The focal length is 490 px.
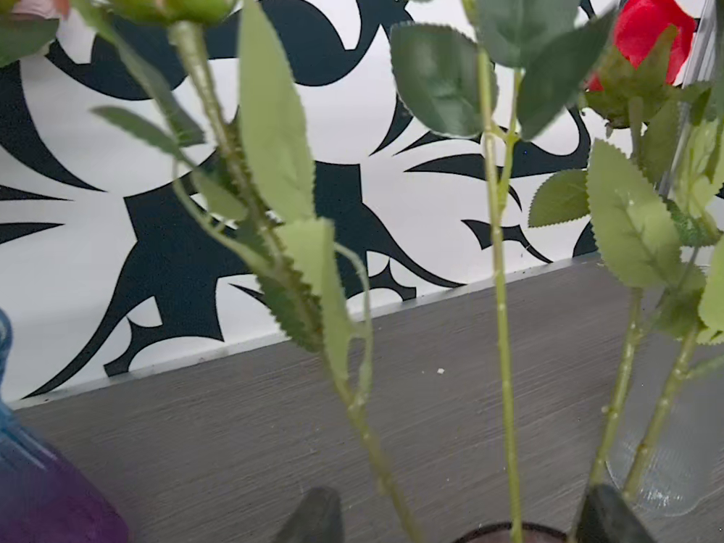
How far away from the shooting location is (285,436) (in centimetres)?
50.3

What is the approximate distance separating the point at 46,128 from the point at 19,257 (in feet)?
0.40

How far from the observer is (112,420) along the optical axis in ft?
1.75

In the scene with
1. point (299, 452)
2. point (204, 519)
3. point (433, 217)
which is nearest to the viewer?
point (204, 519)

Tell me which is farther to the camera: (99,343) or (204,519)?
(99,343)

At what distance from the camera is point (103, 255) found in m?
0.53

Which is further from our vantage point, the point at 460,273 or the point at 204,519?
the point at 460,273

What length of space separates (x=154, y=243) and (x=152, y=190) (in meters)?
0.06

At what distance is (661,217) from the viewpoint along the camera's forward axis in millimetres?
154

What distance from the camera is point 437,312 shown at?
63.3 centimetres

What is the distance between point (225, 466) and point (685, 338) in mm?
419

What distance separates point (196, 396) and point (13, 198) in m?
0.23

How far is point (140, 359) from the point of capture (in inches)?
23.77

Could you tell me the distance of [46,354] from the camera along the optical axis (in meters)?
0.57

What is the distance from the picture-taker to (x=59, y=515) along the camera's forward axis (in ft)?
1.15

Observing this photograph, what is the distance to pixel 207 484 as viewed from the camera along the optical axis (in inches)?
18.50

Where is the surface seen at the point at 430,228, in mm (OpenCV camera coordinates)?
(95, -53, 625)

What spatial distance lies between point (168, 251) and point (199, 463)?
200 mm

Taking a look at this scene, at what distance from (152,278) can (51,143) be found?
0.15 metres

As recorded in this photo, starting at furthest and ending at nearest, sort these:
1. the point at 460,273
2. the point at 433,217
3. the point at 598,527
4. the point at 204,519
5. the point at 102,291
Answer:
the point at 460,273, the point at 433,217, the point at 102,291, the point at 204,519, the point at 598,527

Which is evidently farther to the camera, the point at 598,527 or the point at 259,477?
the point at 259,477

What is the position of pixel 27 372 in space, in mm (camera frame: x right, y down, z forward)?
(-328, 94, 574)

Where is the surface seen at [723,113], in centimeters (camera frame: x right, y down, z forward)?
(14.0, -5.7, 16.3)
